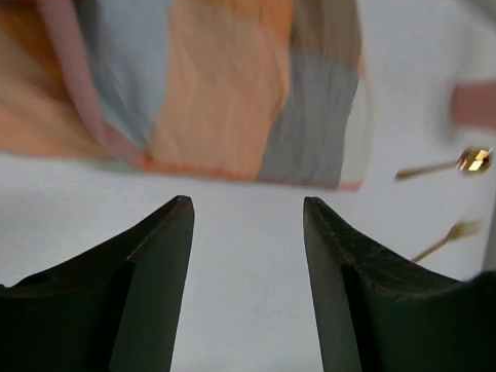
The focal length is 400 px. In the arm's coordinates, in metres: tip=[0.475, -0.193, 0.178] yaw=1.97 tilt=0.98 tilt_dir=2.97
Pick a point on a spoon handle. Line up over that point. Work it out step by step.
Spoon handle: pixel (404, 175)
Spot straight below the gripper: (110, 165)
Gap right in the image ≈ 0.355 m
Gap up in the image ≈ -0.042 m
Image right, in the arm's axes = (cos(yaw), sin(yaw)) = (cos(1.97), sin(1.97)) = (-0.389, 0.921)
Image up, in the arm's axes = (-sin(yaw), cos(yaw)) = (-0.921, -0.389)
Move = gap right × image right + gap up × image up = 0.355 × (-0.389, 0.921) + (-0.042) × (-0.921, -0.389) = (-0.099, 0.343) m
Goal = tip + move = (0.475, -0.193) + (-0.099, 0.343) = (0.376, 0.150) m
Length of the move = √((-0.099)² + 0.343²) = 0.357 m
Lined up already (within 0.02 m)? 0.357 ≥ 0.02, so no
